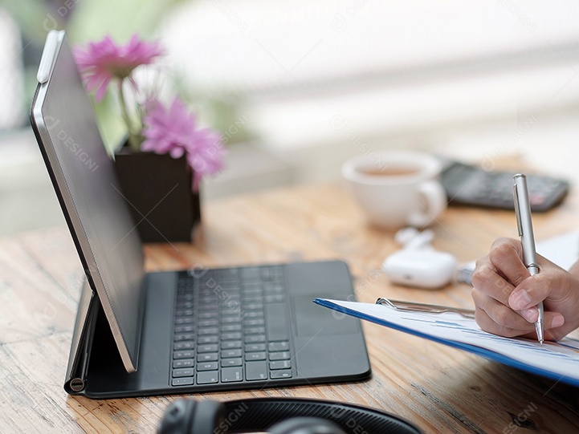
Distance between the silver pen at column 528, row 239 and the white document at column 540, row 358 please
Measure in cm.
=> 14.0 centimetres
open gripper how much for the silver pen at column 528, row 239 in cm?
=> Close to 0.8 centimetres.
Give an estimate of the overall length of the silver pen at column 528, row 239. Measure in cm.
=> close to 13.4 centimetres
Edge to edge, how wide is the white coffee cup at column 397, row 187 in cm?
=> I'd put it at 8.1 centimetres.
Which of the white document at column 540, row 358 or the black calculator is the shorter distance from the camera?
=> The closer one is the white document.
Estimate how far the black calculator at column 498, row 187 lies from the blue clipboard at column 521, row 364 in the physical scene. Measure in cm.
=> Looks like 53.6 centimetres.
